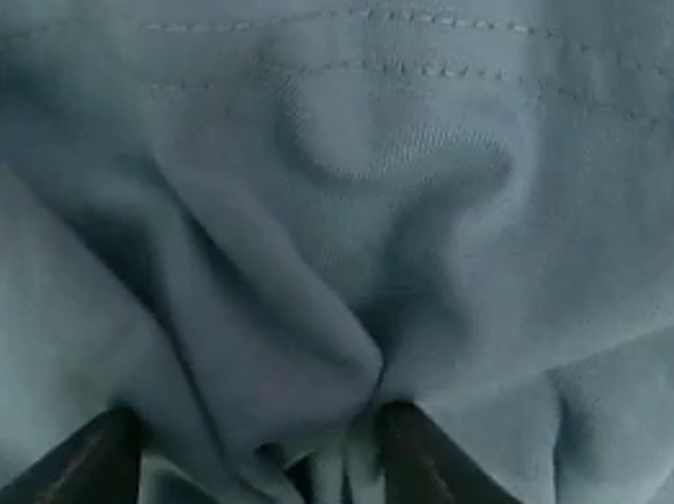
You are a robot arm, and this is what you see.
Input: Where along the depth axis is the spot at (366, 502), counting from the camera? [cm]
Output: 14.8 cm
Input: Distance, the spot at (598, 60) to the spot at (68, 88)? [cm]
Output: 6.8 cm
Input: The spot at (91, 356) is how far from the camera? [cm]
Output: 13.5 cm
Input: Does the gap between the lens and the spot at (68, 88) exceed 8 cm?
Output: yes
